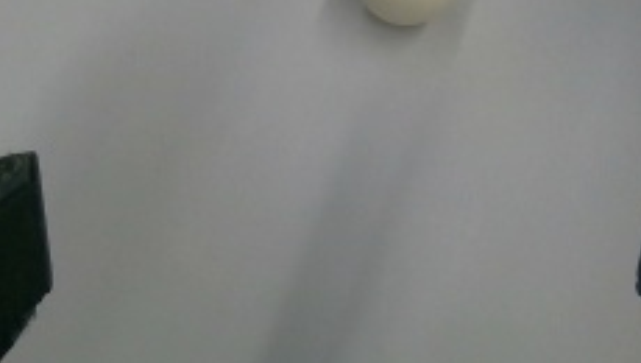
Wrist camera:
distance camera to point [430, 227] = 22.6 cm.
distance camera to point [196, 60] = 24.9 cm.
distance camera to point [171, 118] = 24.1 cm.
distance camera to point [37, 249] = 8.2 cm.
